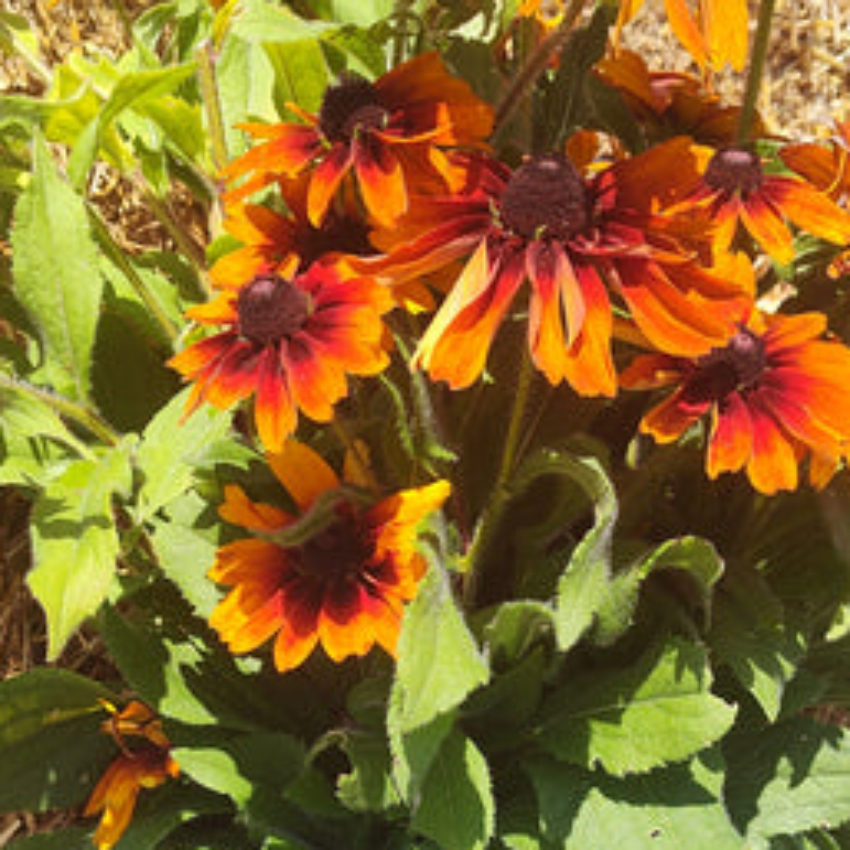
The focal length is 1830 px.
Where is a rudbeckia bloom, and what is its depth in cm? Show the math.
Location: (563, 266)
Edges: (385, 272), (735, 279)
Apparent size = sqrt((735 - 385)**2 + (279 - 272)**2) = 350 px
Actual size ~ 12.1 cm
Distance = focal length * actual size / apparent size = 1830 * 12.1 / 350 = 63.3 cm
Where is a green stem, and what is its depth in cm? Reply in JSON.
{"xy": [768, 4], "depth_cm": 69.5}
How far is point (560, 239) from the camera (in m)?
0.633
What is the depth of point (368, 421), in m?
0.784
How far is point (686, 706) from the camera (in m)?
0.745
